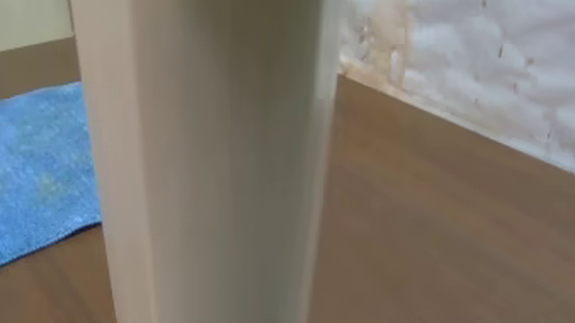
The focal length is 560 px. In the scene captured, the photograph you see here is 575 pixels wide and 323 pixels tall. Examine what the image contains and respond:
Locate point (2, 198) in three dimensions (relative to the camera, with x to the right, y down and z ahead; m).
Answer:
(-0.241, 0.031, 0.444)

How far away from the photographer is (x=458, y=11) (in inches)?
22.21

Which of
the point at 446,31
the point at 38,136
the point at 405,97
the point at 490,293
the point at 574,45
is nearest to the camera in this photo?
the point at 490,293

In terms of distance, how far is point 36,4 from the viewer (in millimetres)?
1554

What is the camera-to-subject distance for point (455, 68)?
582 mm

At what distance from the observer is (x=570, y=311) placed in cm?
36.4

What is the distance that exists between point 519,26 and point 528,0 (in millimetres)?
22

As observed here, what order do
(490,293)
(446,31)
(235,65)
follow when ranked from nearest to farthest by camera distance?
(235,65), (490,293), (446,31)

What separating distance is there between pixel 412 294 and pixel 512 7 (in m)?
0.291

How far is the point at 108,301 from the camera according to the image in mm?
350

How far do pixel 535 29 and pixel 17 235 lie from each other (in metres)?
0.459

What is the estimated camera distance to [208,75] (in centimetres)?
4.7

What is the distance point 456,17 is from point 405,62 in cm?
7.6

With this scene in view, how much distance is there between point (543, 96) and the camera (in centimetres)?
52.0

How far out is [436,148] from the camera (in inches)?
21.51

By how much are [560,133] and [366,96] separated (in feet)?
0.677

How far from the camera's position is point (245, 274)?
5.6 centimetres

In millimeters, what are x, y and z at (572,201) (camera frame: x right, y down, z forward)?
(223, 33, 473)

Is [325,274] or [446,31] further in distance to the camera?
[446,31]

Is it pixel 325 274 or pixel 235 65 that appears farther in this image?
pixel 325 274

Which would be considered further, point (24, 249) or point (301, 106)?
point (24, 249)

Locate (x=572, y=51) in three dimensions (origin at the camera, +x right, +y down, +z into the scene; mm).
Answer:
(229, -88, 492)

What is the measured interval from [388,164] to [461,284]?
0.160m
